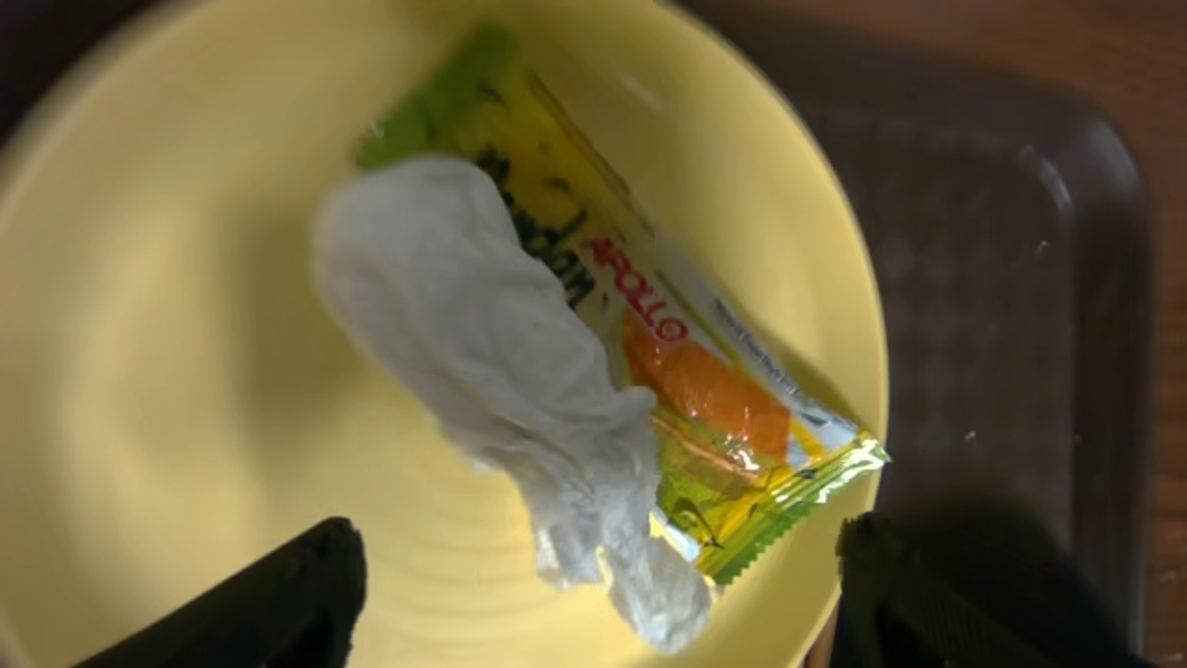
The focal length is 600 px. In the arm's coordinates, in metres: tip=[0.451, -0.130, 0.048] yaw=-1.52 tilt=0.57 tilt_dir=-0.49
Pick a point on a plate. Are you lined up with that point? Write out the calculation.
Plate: pixel (204, 425)
Spot straight below the gripper: (560, 516)
Gap right in the image ≈ -0.067 m
Gap up in the image ≈ 0.015 m
Image right, in the arm's axes = (cos(yaw), sin(yaw)) = (cos(-1.52), sin(-1.52)) = (0.051, -0.999)
Image up, in the arm's axes = (-sin(yaw), cos(yaw)) = (0.999, 0.051)
Move = gap right × image right + gap up × image up = -0.067 × (0.051, -0.999) + 0.015 × (0.999, 0.051) = (0.012, 0.068) m
Target = tip + move = (0.451, -0.130) + (0.012, 0.068) = (0.463, -0.062) m
Length of the move = √(0.012² + 0.068²) = 0.069 m
Lined up (within 0.02 m)? 0.069 ≥ 0.02, so no
